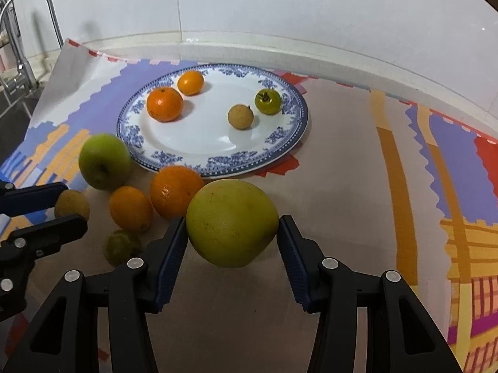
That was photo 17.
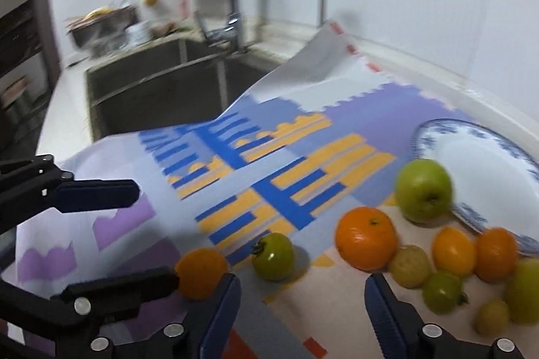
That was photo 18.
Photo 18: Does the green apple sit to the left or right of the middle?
Right.

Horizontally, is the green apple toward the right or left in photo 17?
Left.

